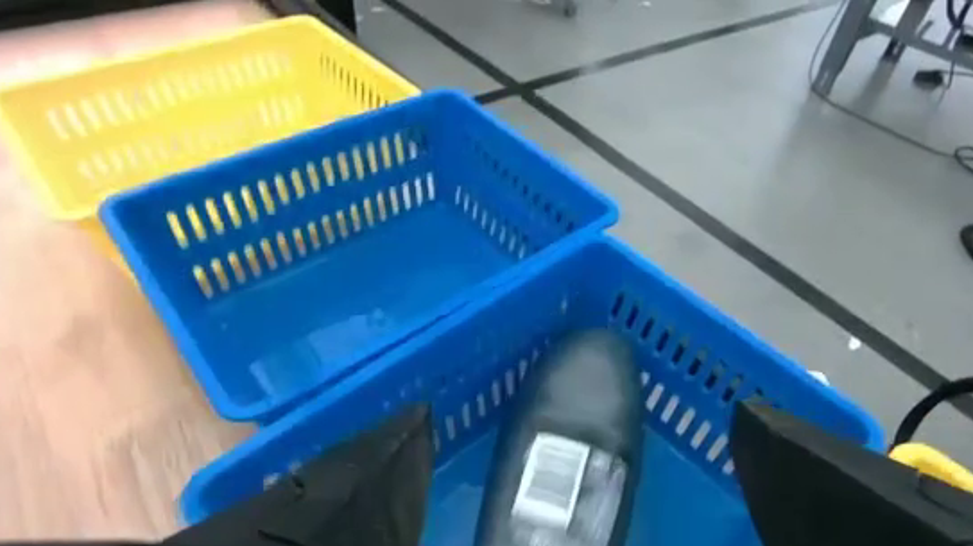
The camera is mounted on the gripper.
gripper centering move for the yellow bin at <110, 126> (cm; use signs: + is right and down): (-20.8, -4.8)
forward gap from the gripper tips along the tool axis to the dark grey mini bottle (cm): 4.8
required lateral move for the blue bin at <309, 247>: left
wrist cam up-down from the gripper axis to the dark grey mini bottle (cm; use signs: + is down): 4.0
